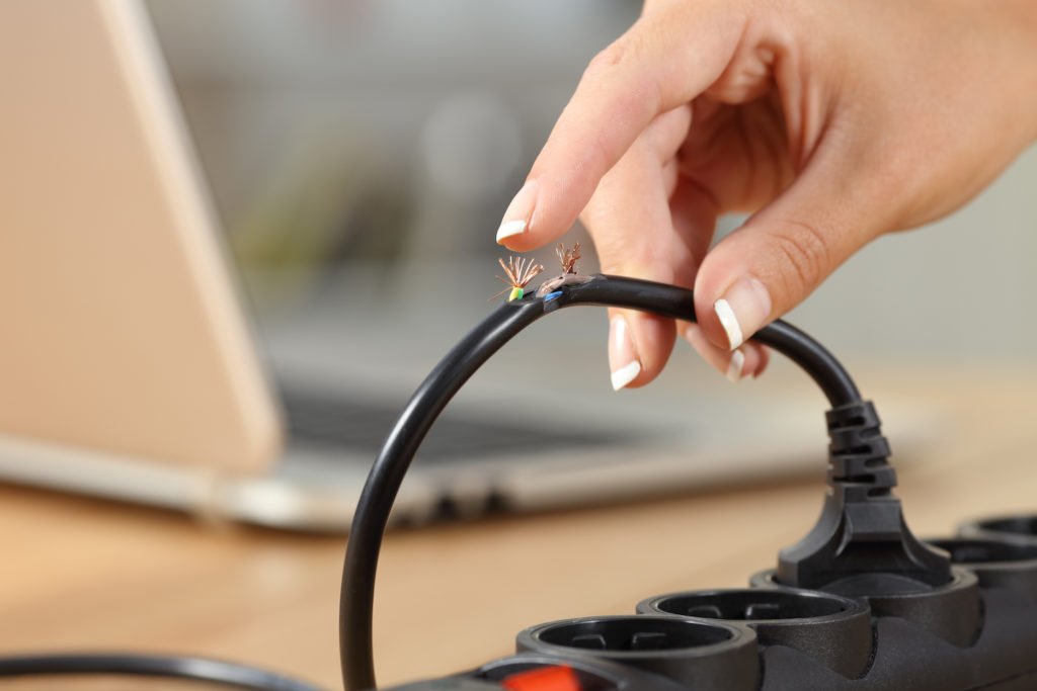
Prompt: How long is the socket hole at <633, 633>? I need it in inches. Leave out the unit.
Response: 1.5

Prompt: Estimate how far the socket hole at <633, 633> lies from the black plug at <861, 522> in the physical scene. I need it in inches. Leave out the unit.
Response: 2.9

